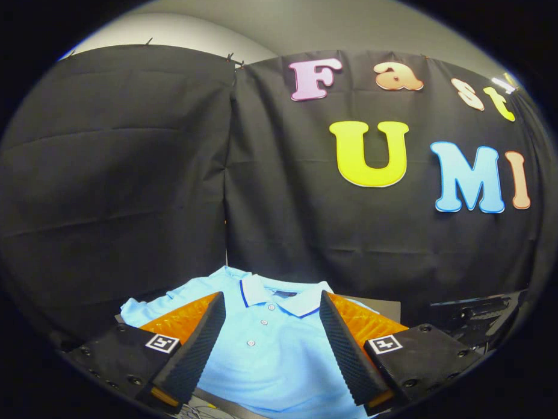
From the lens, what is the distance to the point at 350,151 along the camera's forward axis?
0.748m

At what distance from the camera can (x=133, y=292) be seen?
20.85 inches

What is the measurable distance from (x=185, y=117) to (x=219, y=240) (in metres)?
0.632

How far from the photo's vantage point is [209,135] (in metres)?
0.780

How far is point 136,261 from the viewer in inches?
21.81

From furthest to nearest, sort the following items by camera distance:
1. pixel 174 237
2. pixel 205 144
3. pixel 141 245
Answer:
pixel 205 144 > pixel 174 237 > pixel 141 245

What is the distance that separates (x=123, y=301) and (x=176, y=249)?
34.5cm

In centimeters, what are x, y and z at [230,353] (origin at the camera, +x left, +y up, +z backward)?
(5.5, -18.6, -16.0)

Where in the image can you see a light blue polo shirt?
(273, 348)

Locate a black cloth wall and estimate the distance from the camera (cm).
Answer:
[129,173], 53.0 cm

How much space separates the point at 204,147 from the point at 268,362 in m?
0.847

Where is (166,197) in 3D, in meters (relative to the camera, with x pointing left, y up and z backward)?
(0.420, 0.056, -0.652)

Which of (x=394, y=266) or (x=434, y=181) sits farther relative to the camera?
(x=394, y=266)

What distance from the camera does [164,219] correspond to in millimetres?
648

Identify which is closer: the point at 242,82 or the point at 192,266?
the point at 192,266

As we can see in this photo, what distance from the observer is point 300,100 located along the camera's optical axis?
2.617 feet

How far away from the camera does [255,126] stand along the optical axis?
2.728ft

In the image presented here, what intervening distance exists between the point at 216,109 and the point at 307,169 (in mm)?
541

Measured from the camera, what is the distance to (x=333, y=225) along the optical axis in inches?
30.94
